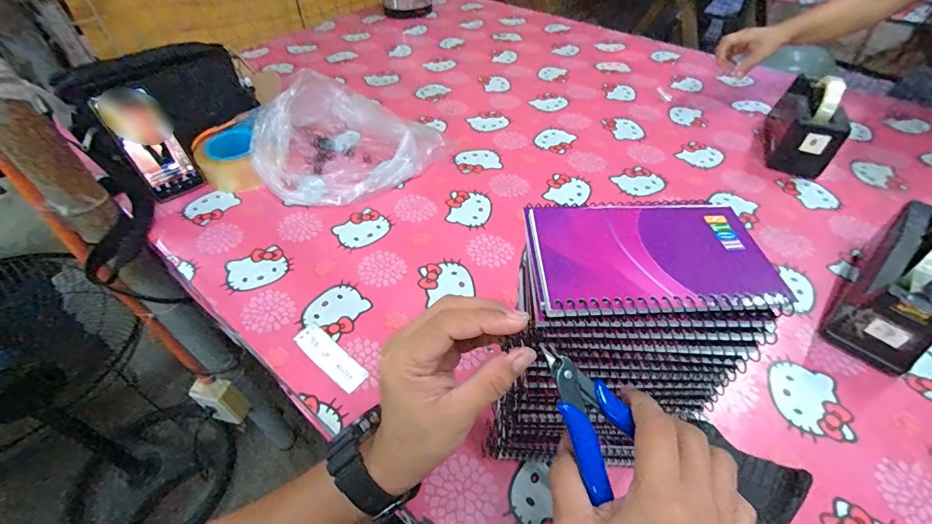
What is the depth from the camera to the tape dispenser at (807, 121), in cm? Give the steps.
Opposite edges: (806, 75), (806, 179)
True size across the line of sight ≈ 18.2 cm
Apparent size = 179 - 75 = 104 px
Focal length ≈ 410 px
Depth = focal length * true size / apparent size = 410 * 18.2 / 104 = 71.8 cm
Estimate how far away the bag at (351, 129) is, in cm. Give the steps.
Opposite edges: (251, 142), (451, 143)
True size across the line of sight ≈ 34.7 cm
Apparent size = sqrt((451 - 251)^2 + (143 - 142)^2) = 200 px
Depth = focal length * true size / apparent size = 410 * 34.7 / 200 = 71.1 cm
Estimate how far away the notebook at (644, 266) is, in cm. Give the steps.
Opposite edges: (534, 274), (774, 266)
True size across the line of sight ≈ 14.4 cm
Apparent size = sqrt((774 - 534)^2 + (274 - 266)^2) = 240 px
Depth = focal length * true size / apparent size = 410 * 14.4 / 240 = 24.6 cm
